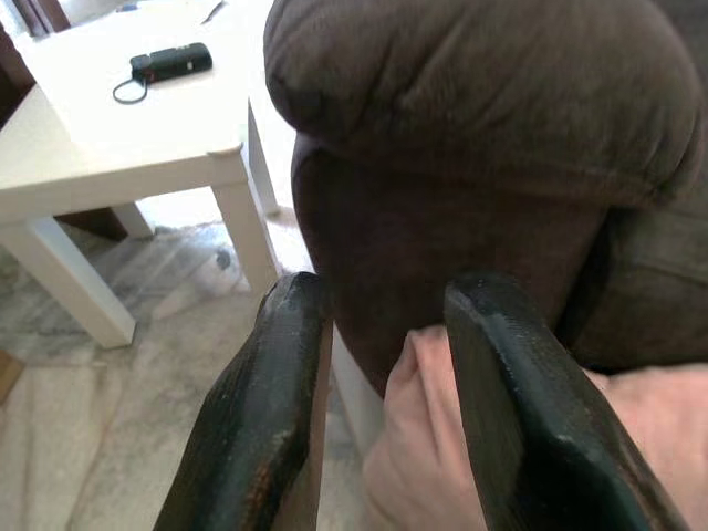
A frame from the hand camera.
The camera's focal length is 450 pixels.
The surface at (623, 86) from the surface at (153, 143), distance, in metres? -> roughly 0.528 m
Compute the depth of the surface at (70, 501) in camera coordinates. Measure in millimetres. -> Around 631 mm.
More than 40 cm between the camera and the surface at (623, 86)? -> no
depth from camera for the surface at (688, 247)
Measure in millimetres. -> Roughly 316 mm from the viewpoint.
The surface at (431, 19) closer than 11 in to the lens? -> yes
